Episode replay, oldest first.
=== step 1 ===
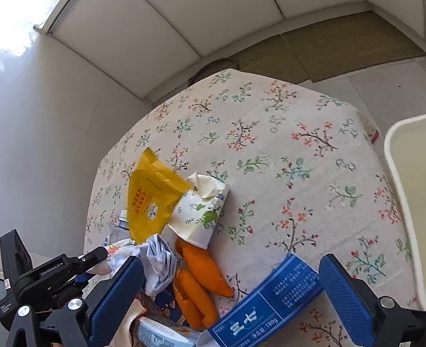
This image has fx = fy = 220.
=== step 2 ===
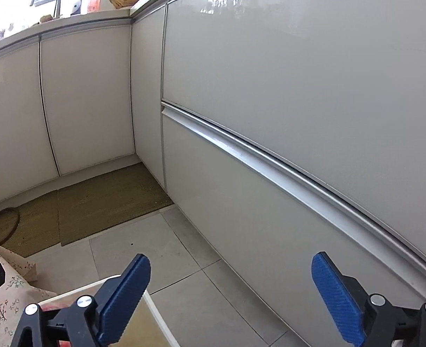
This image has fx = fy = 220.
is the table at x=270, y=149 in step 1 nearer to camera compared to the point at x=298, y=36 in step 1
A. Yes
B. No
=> A.
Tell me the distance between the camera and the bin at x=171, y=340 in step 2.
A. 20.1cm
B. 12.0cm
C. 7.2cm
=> A.
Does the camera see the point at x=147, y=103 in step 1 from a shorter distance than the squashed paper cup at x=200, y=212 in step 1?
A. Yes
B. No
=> B.
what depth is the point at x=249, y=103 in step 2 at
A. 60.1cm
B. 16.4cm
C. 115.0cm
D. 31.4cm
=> D.
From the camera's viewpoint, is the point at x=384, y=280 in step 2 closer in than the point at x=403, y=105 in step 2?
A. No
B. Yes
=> A.
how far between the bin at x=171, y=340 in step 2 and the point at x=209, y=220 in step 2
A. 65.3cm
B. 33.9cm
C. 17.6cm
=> B.
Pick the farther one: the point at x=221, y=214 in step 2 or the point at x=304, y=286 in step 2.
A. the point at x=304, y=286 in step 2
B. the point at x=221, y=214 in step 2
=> B.
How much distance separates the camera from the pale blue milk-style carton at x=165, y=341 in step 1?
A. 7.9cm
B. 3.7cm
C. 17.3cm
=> C.
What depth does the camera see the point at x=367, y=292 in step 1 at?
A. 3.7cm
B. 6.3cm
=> B.
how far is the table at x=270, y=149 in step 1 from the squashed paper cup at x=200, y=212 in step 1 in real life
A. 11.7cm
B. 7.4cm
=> A.
